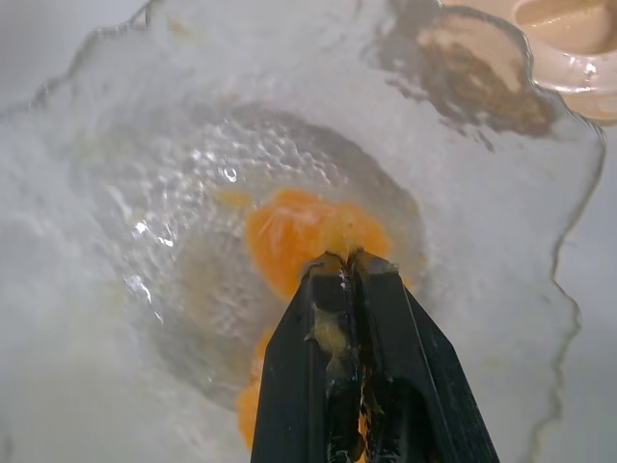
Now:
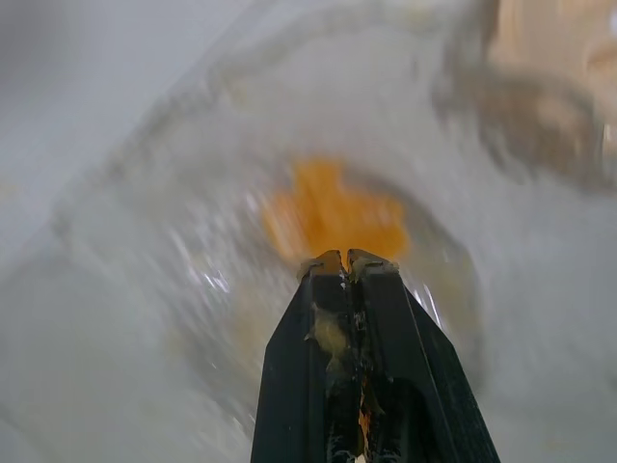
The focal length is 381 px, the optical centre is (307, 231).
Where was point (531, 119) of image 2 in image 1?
[470, 71]
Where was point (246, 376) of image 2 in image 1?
[200, 334]
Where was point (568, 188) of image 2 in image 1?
[503, 137]
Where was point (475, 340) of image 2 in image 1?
[424, 281]
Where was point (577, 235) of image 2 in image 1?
[512, 180]
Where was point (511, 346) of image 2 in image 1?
[457, 285]
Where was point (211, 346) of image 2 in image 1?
[161, 306]
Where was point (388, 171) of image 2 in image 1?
[336, 121]
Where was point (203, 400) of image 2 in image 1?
[156, 362]
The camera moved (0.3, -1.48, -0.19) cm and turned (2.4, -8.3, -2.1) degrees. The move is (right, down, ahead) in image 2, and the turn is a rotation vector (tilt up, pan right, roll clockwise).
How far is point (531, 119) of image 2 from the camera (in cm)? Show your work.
Same point in image 1: (470, 71)
Lens distortion: small
Corrected for the turn = (470, 71) rotated by (-2.4, 8.3, 2.1) degrees = (543, 85)
Disparity in y = 85 − 119 = -34 px
Pixels from centre = 85 − 231 = -146 px
Depth = (focal length × move down − pixels from centre × move ahead) / disparity = (381 × (-1.48) − (-146) × (-0.19)) / (-34) = (-563.88 − 27.74) / (-34) = -591.62 / (-34) = 17.4 cm
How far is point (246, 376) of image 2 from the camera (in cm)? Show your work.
Same point in image 1: (200, 334)
Lens distortion: small
Corrected for the turn = (200, 334) rotated by (-2.4, 8.3, 2.1) degrees = (253, 345)
Disparity in y = 345 − 376 = -31 px
Pixels from centre = 345 − 231 = 114 px
Depth = (focal length × move down − pixels from centre × move ahead) / disparity = (381 × (-1.48) − 114 × (-0.19)) / (-31) = (-563.88 − (-21.66)) / (-31) = -542.22 / (-31) = 17.5 cm
